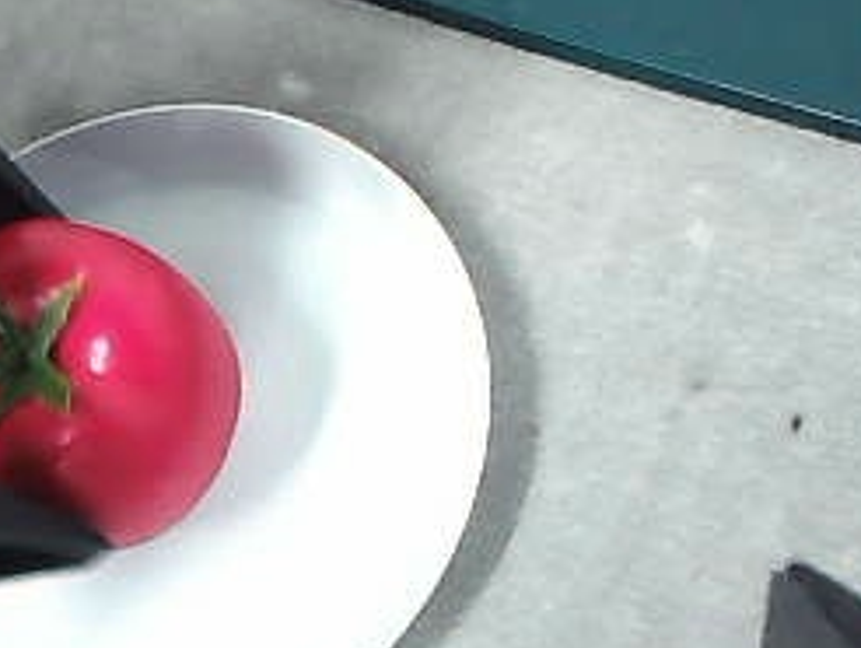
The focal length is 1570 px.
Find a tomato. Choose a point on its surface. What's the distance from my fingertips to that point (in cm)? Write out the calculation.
Where the fingertips would meet: at (278, 619), depth: about 12.3 cm
Tomato: at (71, 359), depth: about 35.1 cm
Forward = object depth - fingertip depth = 35.1 - 12.3 = 22.8 cm
Right of the fingertips: about -4.4 cm
Down from the fingertips: about -0.3 cm
Distance = sqrt(forward^2 + right^2 + down^2) = sqrt(22.8^2 + (-4.4)^2 + (-0.3)^2) = 23.2 cm
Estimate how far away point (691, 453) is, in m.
0.377
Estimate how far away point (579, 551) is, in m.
0.374
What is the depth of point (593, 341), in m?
0.398
